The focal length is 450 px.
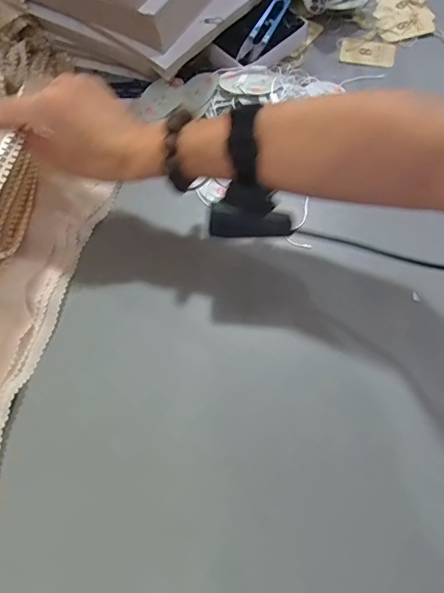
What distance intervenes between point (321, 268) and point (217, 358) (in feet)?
0.438

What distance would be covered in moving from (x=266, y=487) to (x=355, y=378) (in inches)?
5.07

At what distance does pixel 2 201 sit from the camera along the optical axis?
0.464 meters

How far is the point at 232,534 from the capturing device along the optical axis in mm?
397

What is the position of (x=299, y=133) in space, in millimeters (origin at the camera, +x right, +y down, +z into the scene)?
(55, -116, 321)

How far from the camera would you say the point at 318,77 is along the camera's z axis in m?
0.533

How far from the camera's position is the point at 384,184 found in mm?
315

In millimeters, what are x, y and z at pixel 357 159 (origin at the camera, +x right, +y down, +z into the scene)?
(94, -95, 313)

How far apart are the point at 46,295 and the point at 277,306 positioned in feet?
0.726

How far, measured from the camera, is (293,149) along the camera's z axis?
327 millimetres

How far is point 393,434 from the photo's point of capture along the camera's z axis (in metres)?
0.382

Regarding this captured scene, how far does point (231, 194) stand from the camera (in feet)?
1.183

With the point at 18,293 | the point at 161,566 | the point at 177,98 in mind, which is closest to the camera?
the point at 161,566

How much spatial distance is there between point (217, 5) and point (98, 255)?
1.042ft

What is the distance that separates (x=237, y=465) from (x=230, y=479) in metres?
0.013

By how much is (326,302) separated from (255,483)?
7.08 inches

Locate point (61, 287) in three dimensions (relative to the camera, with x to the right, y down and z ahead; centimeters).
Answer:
(-15.7, -0.9, 44.1)

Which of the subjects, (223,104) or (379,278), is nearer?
(379,278)

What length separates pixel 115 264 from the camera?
44.6 cm

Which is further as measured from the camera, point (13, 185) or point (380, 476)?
point (13, 185)

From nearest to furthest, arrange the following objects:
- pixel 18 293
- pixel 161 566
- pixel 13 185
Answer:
pixel 161 566 < pixel 18 293 < pixel 13 185

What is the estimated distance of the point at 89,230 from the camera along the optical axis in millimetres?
469

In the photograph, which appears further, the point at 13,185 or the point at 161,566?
the point at 13,185
